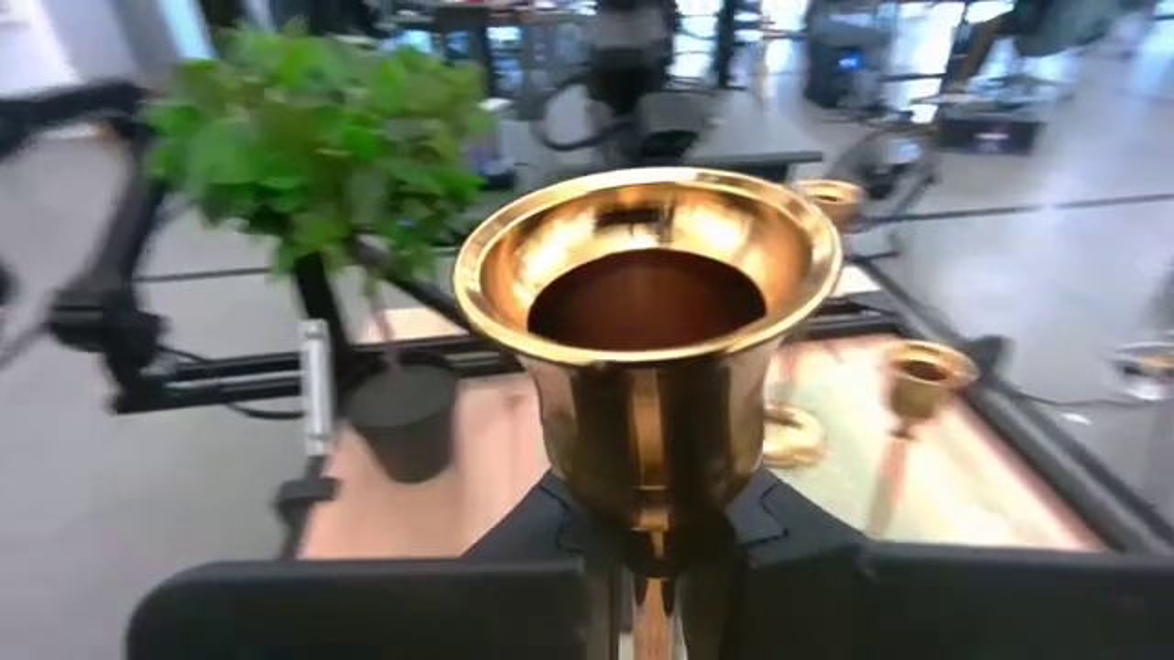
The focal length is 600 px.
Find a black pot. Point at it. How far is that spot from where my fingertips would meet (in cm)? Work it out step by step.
Where the fingertips would meet: pixel (639, 434), depth ~ 10.9 cm
Black pot: pixel (400, 402), depth ~ 58.1 cm
Forward = object depth - fingertip depth = 58.1 - 10.9 = 47.2 cm
Right of the fingertips ~ -18.7 cm
Down from the fingertips ~ 4.9 cm
Total distance = sqrt(forward**2 + right**2 + down**2) = sqrt(47.2**2 + (-18.7)**2 + 4.9**2) = 51.0 cm
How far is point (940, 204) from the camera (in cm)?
321.9
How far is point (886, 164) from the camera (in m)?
2.581
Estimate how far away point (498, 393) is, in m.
0.726
